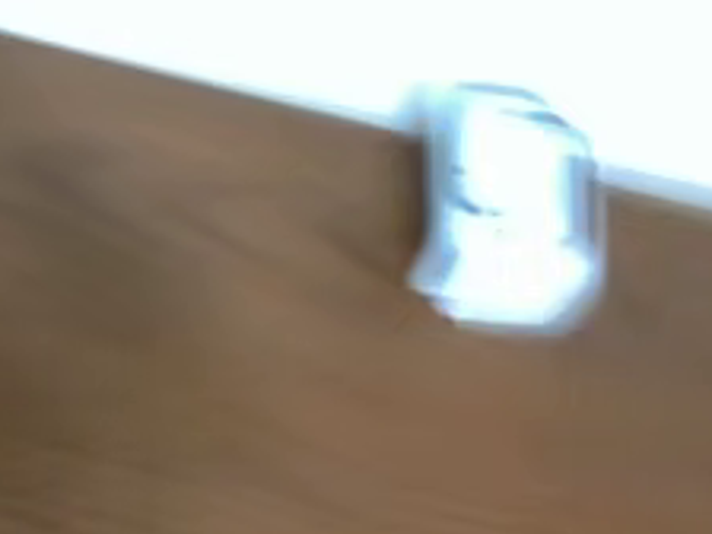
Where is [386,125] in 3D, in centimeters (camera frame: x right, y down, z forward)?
(1.7, -9.7, 72.9)

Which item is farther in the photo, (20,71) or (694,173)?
(694,173)

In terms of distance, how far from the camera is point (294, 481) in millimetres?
574

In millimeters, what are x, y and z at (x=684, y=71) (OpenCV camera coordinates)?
(199, -120, 680)

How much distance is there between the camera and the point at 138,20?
65.3 cm

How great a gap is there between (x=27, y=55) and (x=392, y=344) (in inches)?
11.84

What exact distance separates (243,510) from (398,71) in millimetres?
302

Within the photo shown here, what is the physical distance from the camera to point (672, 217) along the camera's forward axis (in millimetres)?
794

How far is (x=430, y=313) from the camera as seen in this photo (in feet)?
2.19

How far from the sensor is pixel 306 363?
617 millimetres

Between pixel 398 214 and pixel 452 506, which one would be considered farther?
pixel 398 214

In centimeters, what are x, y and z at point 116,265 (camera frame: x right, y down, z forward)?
(-14.4, -0.1, 60.0)

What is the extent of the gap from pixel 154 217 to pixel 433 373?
0.644 ft

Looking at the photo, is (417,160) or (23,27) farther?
(417,160)

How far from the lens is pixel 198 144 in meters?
0.67

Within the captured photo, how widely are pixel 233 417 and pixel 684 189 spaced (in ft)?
1.26

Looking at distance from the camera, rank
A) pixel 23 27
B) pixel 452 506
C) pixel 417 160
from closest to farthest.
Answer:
1. pixel 452 506
2. pixel 23 27
3. pixel 417 160

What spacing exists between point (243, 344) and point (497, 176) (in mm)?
183

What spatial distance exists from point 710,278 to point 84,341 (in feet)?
1.49

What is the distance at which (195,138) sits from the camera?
672 millimetres

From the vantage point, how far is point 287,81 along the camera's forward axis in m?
0.70

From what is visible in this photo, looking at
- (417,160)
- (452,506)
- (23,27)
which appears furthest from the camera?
(417,160)

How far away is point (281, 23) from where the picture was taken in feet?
2.14
